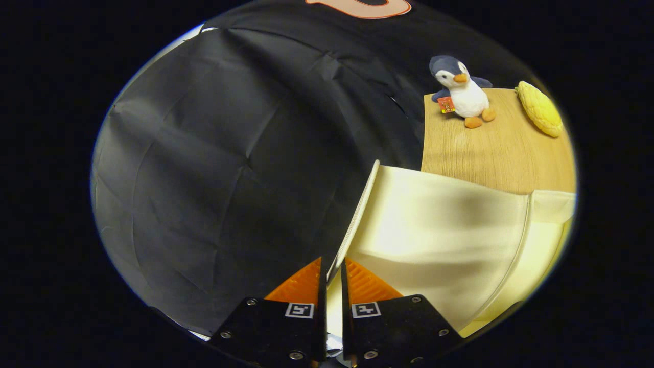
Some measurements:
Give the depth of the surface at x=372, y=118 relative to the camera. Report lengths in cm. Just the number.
70.7

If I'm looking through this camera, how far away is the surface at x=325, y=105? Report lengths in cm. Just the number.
61.4

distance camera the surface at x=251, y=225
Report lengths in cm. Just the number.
48.7

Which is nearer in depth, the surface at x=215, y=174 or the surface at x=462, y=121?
surface at x=462, y=121

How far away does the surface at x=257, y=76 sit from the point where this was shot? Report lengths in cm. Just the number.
41.9

